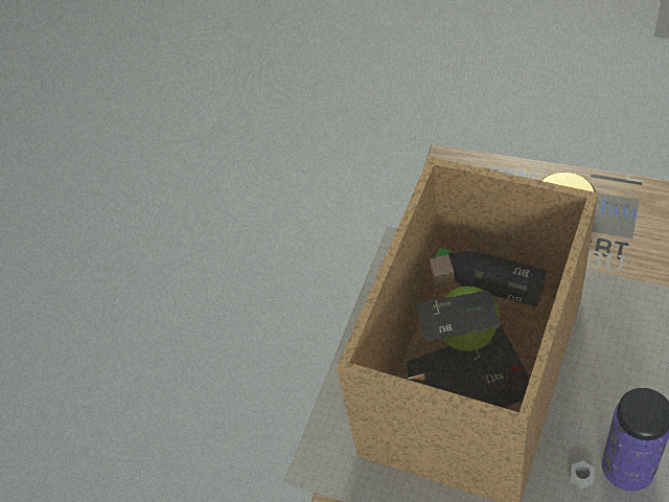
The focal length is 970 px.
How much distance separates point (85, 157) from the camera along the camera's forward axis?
9.083ft

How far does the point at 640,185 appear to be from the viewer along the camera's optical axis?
137.3cm

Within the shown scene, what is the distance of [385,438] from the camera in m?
1.11

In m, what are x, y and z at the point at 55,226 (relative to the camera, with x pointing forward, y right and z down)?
(2.630, -0.755, -0.067)

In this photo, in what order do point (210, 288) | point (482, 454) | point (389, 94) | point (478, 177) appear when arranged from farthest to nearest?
1. point (389, 94)
2. point (210, 288)
3. point (478, 177)
4. point (482, 454)

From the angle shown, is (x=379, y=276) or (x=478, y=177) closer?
(x=379, y=276)

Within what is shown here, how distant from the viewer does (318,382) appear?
88.92 inches

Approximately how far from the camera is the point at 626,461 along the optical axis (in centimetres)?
105.9

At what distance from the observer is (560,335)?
42.64 inches

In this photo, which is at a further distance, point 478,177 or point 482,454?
point 478,177

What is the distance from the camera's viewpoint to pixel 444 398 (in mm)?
972

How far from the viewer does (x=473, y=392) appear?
44.90 inches

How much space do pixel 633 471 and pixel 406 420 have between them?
25.8cm

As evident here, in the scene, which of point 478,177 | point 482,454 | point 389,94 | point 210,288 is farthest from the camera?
point 389,94

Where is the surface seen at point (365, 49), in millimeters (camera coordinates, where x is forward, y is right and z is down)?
(2891, 91, -597)

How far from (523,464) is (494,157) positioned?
548mm

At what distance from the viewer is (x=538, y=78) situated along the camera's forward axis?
273.8cm

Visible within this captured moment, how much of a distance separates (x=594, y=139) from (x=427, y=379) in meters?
1.66

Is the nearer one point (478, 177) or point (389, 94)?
point (478, 177)

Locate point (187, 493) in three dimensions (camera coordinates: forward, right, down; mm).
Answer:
(2135, -323, 532)

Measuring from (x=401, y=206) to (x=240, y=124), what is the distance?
55.8 cm

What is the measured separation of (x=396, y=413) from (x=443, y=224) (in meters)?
0.30

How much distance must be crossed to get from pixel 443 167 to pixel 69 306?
156.2cm
